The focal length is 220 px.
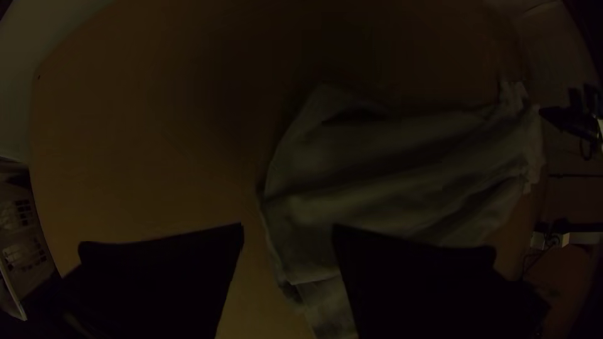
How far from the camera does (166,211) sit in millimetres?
149

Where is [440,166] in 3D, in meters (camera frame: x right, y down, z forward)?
(0.150, -0.005, 0.176)

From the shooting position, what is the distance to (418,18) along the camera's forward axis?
0.195m

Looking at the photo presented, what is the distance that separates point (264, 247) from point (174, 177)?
3.44 inches

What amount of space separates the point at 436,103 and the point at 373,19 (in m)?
0.117

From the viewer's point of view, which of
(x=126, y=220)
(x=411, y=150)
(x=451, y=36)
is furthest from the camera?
(x=451, y=36)

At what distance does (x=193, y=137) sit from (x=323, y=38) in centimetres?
14.3

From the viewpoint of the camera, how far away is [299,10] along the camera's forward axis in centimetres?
16.8

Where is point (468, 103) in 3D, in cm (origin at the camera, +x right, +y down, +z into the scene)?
(24.2, -9.2, 20.4)

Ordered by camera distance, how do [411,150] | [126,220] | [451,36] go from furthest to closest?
[451,36], [411,150], [126,220]

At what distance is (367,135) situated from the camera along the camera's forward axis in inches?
6.48

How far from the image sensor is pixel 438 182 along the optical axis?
178 mm

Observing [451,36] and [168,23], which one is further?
[451,36]

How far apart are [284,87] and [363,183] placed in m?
0.097

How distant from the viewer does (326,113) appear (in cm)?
16.1

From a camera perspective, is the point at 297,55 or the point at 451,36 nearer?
the point at 297,55

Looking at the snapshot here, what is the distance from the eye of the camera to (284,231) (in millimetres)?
153

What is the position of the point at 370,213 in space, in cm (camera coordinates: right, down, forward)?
(6.6, 3.3, 16.1)

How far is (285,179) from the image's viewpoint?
15.9 cm

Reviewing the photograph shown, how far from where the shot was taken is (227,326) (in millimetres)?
156

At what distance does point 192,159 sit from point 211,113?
1.51 inches

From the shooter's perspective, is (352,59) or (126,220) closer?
(126,220)

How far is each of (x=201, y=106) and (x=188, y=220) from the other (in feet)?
0.292
